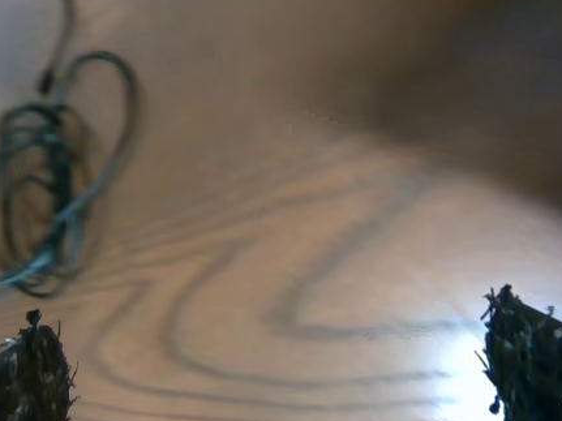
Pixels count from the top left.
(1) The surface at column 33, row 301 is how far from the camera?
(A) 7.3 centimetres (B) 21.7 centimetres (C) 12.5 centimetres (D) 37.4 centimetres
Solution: D
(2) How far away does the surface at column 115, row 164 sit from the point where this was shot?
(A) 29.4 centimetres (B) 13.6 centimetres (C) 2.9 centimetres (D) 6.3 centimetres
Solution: A
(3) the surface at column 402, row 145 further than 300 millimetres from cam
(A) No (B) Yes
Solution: A
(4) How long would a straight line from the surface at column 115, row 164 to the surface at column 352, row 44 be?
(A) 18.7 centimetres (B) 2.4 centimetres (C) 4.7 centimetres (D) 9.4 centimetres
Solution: A
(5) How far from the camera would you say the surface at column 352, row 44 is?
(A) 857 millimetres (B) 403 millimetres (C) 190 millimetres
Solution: C
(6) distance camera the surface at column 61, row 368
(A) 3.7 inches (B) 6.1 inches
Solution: A
